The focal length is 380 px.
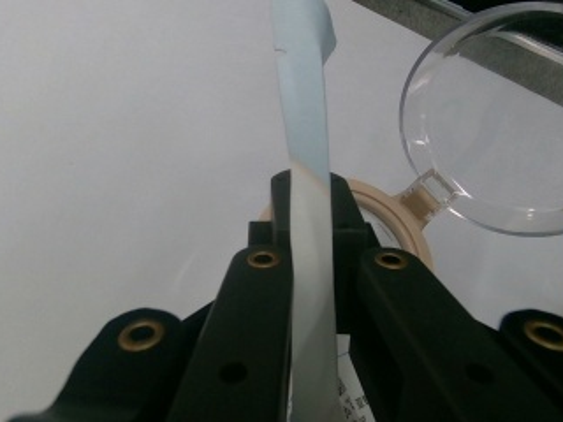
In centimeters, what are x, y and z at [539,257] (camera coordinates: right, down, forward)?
(19.2, 3.5, 28.4)

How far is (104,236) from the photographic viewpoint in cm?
24.2

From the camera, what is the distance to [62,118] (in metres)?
0.269

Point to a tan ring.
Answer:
[394,215]

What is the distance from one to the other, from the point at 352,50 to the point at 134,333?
0.328 m

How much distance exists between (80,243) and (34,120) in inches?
3.95

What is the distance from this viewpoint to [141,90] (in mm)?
288

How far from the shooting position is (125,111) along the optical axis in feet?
0.914

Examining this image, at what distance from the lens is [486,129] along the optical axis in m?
0.322

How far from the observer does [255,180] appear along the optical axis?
27.3 cm

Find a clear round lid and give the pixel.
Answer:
[526,120]

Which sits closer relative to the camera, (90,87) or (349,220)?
(349,220)

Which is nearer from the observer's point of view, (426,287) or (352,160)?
(426,287)

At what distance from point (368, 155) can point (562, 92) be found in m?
0.211

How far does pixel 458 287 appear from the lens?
0.264m

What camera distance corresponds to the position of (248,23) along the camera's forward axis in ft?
1.077

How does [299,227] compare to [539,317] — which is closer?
[539,317]

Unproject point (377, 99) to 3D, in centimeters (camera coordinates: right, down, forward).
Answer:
(8.0, -9.3, 31.8)

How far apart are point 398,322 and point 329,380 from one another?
0.027m
